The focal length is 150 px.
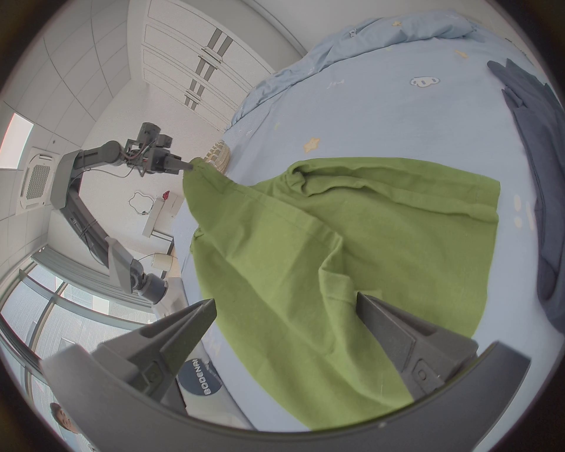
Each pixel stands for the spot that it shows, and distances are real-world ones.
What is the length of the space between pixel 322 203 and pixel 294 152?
16.9cm

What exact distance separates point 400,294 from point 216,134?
9.076 feet

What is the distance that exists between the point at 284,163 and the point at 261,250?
18.3cm

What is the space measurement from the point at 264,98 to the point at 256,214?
829 millimetres

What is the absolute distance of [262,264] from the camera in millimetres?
165

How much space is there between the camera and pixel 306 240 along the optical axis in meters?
0.139

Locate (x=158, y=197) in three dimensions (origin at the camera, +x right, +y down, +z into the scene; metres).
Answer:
(-2.509, -0.576, 2.555)

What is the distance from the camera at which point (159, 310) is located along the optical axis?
34.0 centimetres

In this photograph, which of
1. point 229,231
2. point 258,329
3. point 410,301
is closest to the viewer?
point 410,301

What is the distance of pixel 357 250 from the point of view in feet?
0.397

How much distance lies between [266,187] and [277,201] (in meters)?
0.062

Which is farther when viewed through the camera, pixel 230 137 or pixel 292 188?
pixel 230 137

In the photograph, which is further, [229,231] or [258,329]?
[229,231]

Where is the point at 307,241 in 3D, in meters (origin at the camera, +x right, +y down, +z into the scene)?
(0.023, 0.014, 0.139)

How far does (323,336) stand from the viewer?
0.365ft

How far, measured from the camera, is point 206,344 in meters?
0.225

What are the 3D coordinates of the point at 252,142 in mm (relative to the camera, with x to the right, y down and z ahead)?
(-96, -276, 462)

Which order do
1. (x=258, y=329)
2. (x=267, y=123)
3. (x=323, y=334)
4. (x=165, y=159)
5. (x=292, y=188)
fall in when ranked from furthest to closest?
1. (x=267, y=123)
2. (x=165, y=159)
3. (x=292, y=188)
4. (x=258, y=329)
5. (x=323, y=334)

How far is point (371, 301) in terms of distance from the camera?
74mm

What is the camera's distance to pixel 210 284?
0.219m

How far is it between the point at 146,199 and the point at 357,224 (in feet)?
12.232

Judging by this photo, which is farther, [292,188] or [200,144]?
[200,144]

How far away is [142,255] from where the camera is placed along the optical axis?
2.585 metres
